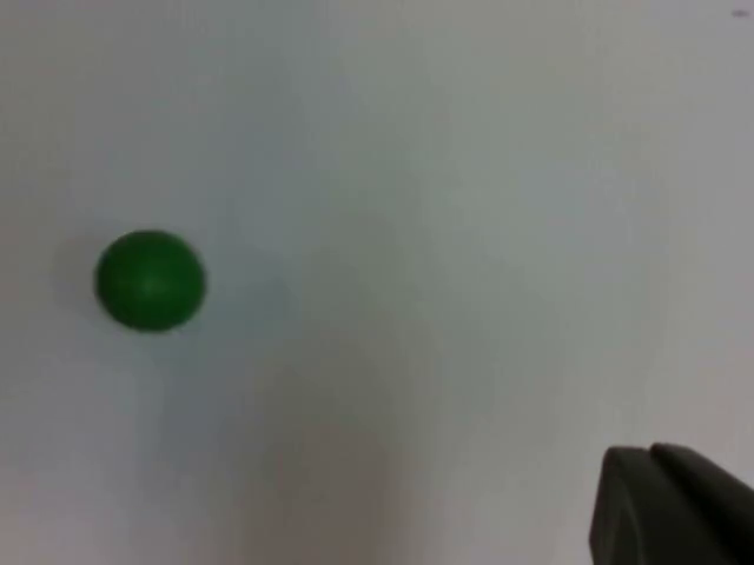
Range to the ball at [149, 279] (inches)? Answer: 11.4 in
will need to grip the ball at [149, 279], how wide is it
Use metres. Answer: 0.044 m
